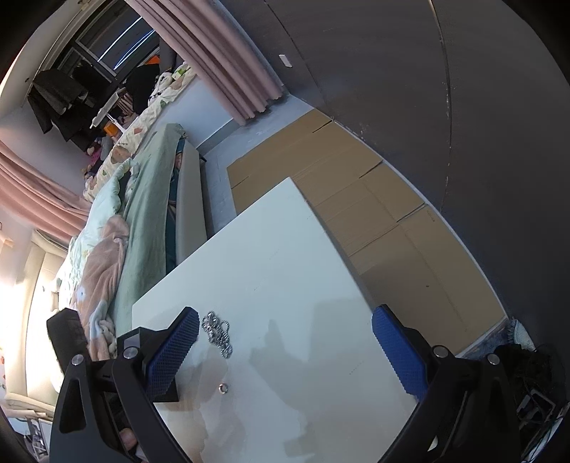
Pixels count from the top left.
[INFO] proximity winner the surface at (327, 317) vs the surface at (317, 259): surface at (327, 317)
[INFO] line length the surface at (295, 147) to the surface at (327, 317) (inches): 42
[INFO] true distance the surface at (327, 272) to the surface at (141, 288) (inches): 19
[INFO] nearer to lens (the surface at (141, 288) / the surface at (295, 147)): surface at (141, 288)
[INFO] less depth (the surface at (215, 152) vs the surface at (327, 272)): surface at (327, 272)
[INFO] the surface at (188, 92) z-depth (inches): 47
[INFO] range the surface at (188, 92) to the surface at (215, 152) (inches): 22
